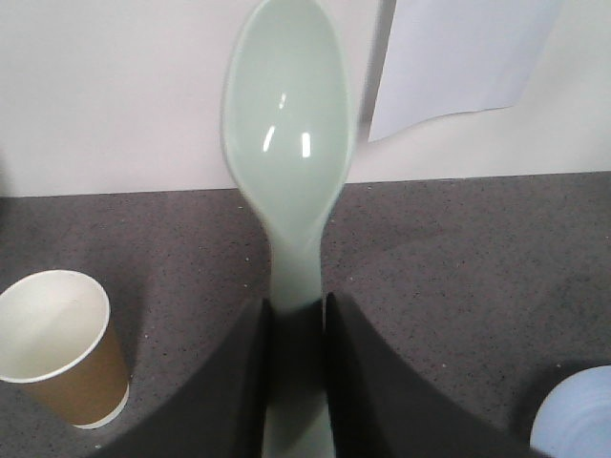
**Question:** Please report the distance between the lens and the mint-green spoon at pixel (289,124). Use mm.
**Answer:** 142mm

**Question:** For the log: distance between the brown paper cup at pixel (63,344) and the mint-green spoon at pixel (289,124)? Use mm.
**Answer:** 343mm

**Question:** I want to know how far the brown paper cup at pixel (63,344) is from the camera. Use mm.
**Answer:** 392mm

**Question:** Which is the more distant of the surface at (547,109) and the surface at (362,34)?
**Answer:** the surface at (547,109)

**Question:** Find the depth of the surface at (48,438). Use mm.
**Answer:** 402mm

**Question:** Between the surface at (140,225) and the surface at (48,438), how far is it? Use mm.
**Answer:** 245mm

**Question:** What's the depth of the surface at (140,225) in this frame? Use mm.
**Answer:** 572mm

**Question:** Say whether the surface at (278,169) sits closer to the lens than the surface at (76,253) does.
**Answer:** yes

